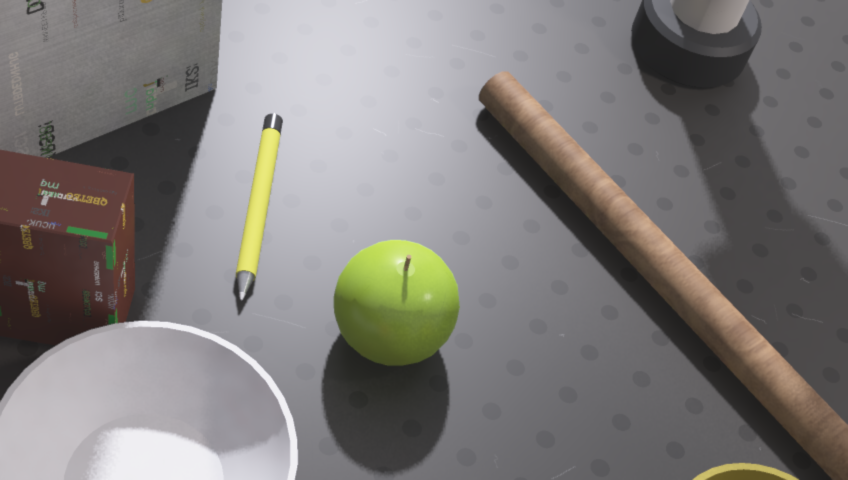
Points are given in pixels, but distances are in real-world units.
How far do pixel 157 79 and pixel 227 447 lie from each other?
220 mm

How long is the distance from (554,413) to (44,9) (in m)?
0.32

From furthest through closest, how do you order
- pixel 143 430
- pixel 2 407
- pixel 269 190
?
pixel 269 190 → pixel 143 430 → pixel 2 407

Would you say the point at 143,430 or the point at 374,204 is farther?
the point at 374,204

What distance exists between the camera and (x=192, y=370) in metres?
0.62

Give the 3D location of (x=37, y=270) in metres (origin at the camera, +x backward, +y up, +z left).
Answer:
(-0.588, -0.014, 0.174)

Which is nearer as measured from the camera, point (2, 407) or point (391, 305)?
point (2, 407)

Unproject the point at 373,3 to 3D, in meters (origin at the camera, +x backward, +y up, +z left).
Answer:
(-0.823, 0.149, 0.032)

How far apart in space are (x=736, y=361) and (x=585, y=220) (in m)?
0.12

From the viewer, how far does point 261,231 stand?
690mm

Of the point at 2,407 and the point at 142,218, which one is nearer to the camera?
the point at 2,407

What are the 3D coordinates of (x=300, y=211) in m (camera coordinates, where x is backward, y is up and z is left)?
(-0.713, 0.016, 0.068)

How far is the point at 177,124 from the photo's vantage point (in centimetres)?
73.6

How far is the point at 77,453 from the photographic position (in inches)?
23.66

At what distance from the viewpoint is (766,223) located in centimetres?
76.7

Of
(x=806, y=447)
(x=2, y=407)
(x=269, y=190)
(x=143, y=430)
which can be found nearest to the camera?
(x=2, y=407)

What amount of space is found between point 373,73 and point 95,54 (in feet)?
0.59

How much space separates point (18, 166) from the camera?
583 mm

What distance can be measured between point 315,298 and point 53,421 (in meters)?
0.15

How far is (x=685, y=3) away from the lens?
0.80 metres

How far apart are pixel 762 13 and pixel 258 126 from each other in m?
0.36

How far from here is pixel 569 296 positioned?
71.0cm

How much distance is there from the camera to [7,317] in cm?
62.1
